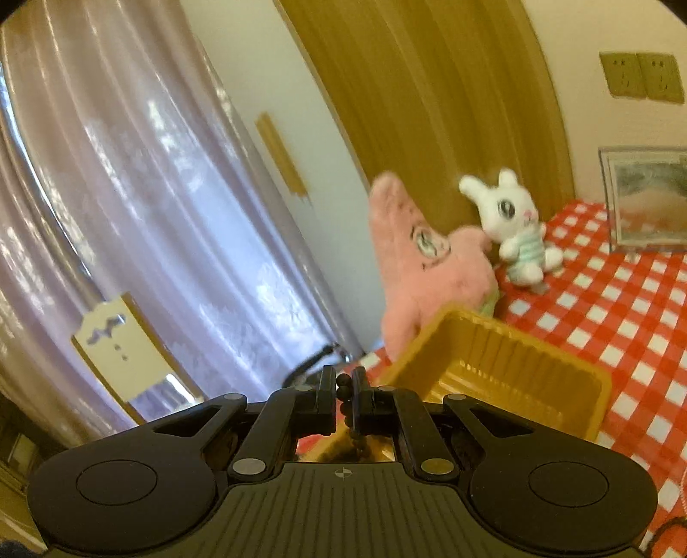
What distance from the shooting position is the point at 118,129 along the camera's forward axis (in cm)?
82.4

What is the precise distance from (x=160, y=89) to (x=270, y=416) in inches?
49.14

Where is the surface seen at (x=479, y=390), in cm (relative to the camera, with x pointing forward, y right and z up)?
(33.5, 15.7, -10.9)

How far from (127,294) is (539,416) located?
50.01 inches

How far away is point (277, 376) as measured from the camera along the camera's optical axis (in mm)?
1429

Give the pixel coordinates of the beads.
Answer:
(343, 386)

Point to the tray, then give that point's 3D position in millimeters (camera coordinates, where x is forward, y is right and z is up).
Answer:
[515,360], at (306, 186, -69)

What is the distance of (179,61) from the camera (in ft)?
2.66

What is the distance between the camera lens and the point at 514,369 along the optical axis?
0.31 metres

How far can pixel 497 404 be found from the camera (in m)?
0.32

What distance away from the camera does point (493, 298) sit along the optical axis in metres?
0.38

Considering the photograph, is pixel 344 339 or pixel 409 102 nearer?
pixel 409 102

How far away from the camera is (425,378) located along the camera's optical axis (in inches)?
13.33

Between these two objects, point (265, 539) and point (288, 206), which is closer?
point (265, 539)

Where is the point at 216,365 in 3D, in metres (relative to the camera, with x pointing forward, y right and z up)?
(1.295, -0.550, -0.297)

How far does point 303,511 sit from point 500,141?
0.57m

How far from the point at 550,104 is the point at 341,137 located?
1.538ft

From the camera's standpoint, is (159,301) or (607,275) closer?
(607,275)

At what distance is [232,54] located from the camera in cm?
57.6
